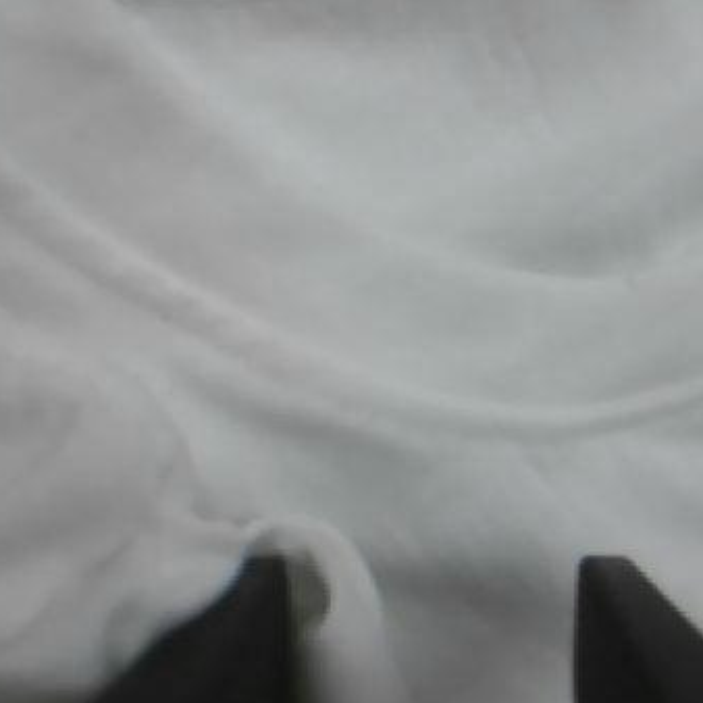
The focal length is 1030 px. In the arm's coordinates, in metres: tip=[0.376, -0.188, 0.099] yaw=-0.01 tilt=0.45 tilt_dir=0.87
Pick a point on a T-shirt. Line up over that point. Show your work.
T-shirt: pixel (435, 256)
Where the gripper would land: (416, 607)
Offset right in the image ≈ 0.006 m
Offset up in the image ≈ 0.045 m
Image right, in the arm's axes = (cos(yaw), sin(yaw)) = (cos(-0.01), sin(-0.01)) = (1.000, -0.010)
Image up, in the arm's axes = (-sin(yaw), cos(yaw)) = (0.010, 1.000)
Move = offset right · image right + offset up · image up = 0.006 · (1.000, -0.010) + 0.045 · (0.010, 1.000) = (0.006, 0.045) m
Goal = tip + move = (0.376, -0.188) + (0.006, 0.045) = (0.382, -0.143) m
Length of the move = √(0.006² + 0.045²) = 0.045 m
Lined up already (within 0.02 m)? 0.045 ≥ 0.02, so no
